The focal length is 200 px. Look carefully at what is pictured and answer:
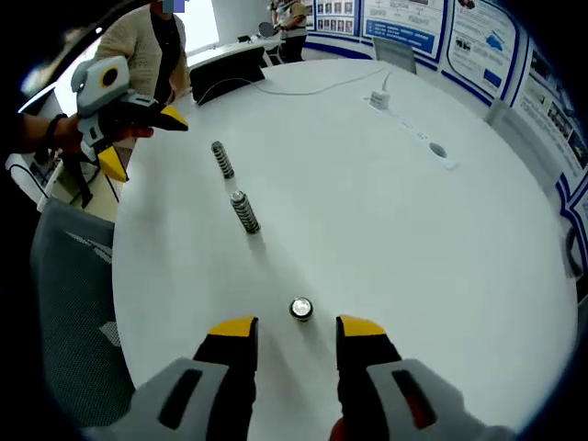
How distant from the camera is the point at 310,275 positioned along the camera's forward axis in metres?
0.183

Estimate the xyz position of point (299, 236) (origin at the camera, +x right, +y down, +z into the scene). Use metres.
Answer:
(0.001, 0.010, 0.204)

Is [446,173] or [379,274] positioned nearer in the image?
[379,274]

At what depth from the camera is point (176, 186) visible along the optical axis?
0.256m

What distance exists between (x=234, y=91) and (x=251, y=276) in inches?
21.04

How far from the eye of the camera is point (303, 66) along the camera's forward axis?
0.545 metres

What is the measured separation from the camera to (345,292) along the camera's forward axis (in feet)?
0.565

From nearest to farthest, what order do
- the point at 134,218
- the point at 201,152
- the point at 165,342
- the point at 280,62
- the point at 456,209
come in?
the point at 165,342 → the point at 456,209 → the point at 134,218 → the point at 201,152 → the point at 280,62

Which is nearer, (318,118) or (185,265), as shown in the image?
(185,265)

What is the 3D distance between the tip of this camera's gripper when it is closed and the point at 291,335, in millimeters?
47

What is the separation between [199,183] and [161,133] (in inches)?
11.81

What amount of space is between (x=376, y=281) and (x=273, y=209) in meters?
0.137

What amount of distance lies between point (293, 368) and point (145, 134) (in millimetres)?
330

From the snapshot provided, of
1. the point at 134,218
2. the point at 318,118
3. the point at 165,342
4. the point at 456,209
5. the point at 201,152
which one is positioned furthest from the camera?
the point at 318,118

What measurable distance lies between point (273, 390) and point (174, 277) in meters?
0.160

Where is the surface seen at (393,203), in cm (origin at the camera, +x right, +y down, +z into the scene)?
(11.9, -2.9, 21.9)

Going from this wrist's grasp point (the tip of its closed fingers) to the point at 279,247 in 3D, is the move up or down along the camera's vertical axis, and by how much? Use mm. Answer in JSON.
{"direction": "up", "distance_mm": 41}

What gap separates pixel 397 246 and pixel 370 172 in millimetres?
111

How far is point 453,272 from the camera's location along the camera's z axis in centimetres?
16.9

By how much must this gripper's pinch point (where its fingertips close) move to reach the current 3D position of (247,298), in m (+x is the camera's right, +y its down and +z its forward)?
(-0.053, 0.007, 0.048)

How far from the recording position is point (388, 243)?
194mm

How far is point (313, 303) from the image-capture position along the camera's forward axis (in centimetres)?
16.9

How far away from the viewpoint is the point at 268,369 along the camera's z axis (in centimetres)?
13.8

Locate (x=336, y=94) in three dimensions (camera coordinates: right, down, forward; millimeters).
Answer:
(94, -323, 383)

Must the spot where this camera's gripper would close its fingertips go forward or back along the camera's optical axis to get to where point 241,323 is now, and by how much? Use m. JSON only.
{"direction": "back", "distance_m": 0.031}

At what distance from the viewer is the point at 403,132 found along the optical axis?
0.297m

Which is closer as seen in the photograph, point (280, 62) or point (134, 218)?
point (134, 218)
